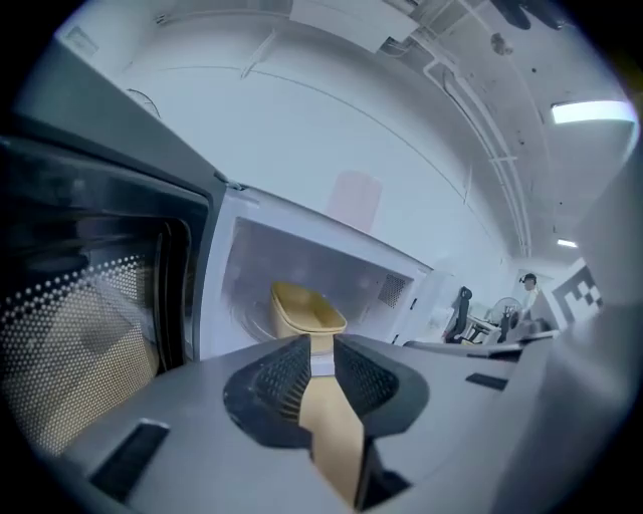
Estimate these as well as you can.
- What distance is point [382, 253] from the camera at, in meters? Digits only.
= 0.209
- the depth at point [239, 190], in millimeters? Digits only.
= 129
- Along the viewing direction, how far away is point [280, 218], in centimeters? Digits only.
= 15.1
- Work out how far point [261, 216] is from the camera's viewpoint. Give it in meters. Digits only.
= 0.144
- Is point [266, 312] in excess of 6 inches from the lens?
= Yes
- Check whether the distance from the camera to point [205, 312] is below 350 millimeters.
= Yes
